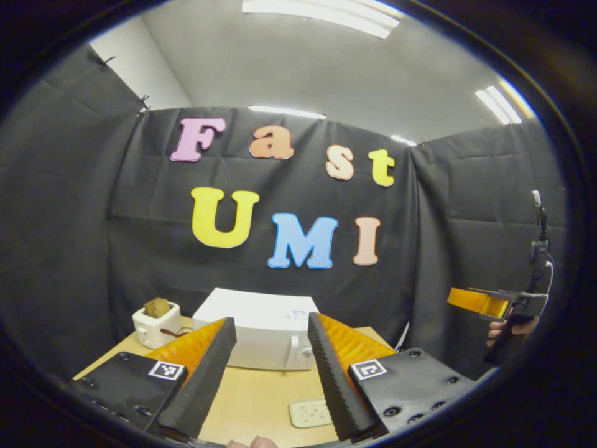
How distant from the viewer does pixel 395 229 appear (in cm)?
123.8

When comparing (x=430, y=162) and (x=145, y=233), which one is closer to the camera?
(x=145, y=233)

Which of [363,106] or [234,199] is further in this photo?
[363,106]

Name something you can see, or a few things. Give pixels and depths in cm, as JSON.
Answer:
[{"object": "toaster", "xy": [155, 323], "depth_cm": 49.4}]

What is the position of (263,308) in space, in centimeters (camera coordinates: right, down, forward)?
(-12.1, 36.1, 67.8)

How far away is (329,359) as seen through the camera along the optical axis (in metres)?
0.079

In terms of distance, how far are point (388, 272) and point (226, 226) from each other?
1.057 m

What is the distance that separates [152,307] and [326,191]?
43.52 inches

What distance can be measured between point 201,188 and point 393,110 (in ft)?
9.608

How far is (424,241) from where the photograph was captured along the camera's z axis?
1126 mm

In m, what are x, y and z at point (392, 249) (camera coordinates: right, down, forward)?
(0.626, 0.183, 1.207)

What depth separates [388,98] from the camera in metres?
2.040

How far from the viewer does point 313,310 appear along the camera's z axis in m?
0.714

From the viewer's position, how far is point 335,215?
1.155 metres

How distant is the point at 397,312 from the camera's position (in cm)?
114.5

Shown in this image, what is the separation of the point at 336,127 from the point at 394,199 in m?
0.685

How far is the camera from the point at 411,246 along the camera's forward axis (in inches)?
47.28

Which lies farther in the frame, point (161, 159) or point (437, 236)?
point (437, 236)
